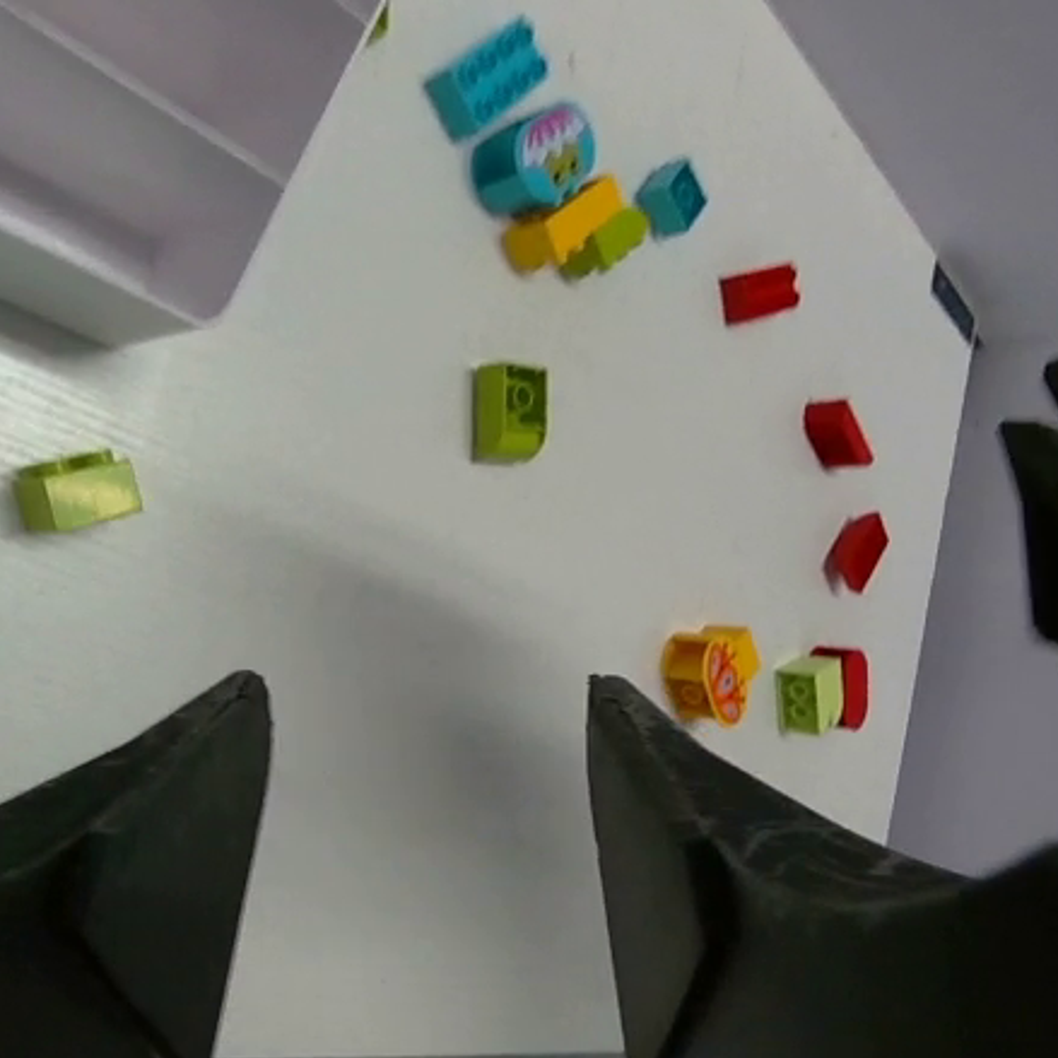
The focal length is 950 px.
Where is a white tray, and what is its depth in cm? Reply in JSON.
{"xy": [116, 145], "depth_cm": 29.6}
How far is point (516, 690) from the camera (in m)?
0.513
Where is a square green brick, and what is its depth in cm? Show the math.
Location: (806, 680)
Endpoints: (809, 656), (809, 733)
Apparent size = 733 - 656 = 77 px
Actual size ≈ 5.6 cm
Distance from the camera = focal length * actual size / apparent size = 950 * 5.6 / 77 = 69.1 cm
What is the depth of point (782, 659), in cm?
70.0
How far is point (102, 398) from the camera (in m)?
0.355
